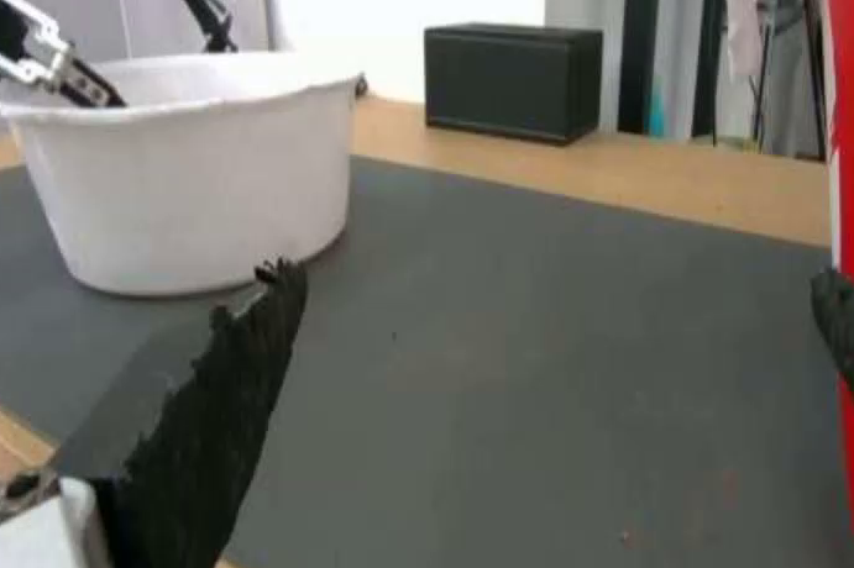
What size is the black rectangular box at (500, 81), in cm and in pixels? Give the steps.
Actual size: about 22.6 cm
Opposite edges: (425, 77), (599, 87)
Size in the image = sqrt((599 - 425)^2 + (87 - 77)^2) = 174 px
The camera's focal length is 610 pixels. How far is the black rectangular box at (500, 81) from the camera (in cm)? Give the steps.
Distance = focal length * actual size / size in the image = 610 * 22.6 / 174 = 79.2 cm
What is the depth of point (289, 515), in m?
0.25
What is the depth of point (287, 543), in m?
0.24
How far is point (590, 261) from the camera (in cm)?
45.2
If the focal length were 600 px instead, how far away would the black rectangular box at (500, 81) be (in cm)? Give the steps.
Distance = focal length * actual size / size in the image = 600 * 22.6 / 174 = 77.9 cm
